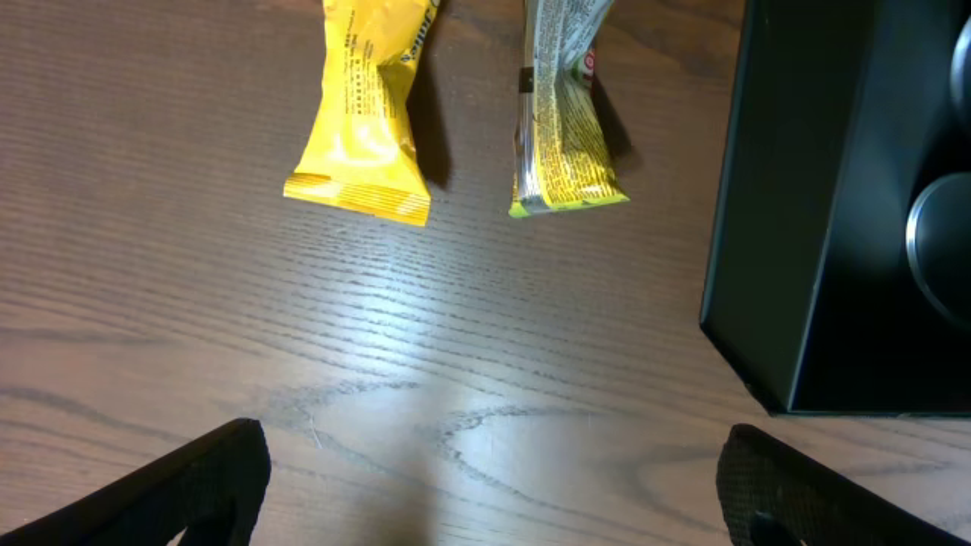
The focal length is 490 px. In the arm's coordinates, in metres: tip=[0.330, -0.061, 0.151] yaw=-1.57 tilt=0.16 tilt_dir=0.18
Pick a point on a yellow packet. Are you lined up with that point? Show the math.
Yellow packet: at (355, 173)
Going straight down, the gripper lands at: (497, 245)
Offset right in the image ≈ -0.060 m
Offset up in the image ≈ 0.038 m
Image right, in the arm's axes = (cos(yaw), sin(yaw)) = (cos(-1.57), sin(-1.57)) = (0.001, -1.000)
Image up, in the arm's axes = (-sin(yaw), cos(yaw)) = (1.000, 0.001)
Move = offset right × image right + offset up × image up = -0.060 × (0.001, -1.000) + 0.038 × (1.000, 0.001) = (0.038, 0.060) m
New position = tip + move = (0.330, -0.061) + (0.038, 0.060) = (0.368, -0.001) m
Distance to move = √(0.038² + 0.060²) = 0.071 m
Lined up (within 0.02 m)? 0.071 ≥ 0.02, so no
